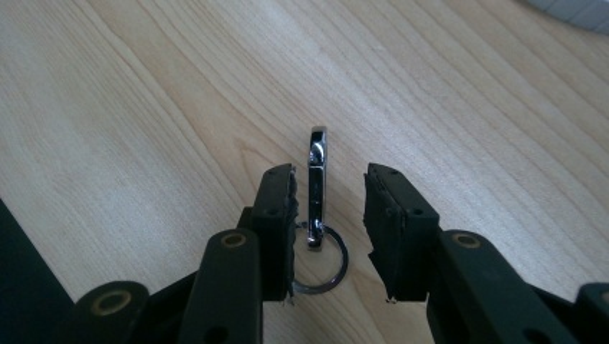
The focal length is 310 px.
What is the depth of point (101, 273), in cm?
13.5
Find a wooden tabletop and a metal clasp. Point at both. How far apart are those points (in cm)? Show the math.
Wooden tabletop: at (144, 108), depth ≈ 14.3 cm
Metal clasp: at (318, 188), depth ≈ 10.3 cm
Gap in the image plane ≈ 8.5 cm
Depth gap = 14.3 - 10.3 = 4.0 cm
Straight-line distance = √(gap in the image plane² + depth gap²) = √(8.5² + 4.0²) = 9.4 cm
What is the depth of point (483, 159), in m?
0.129
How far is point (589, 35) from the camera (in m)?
0.132
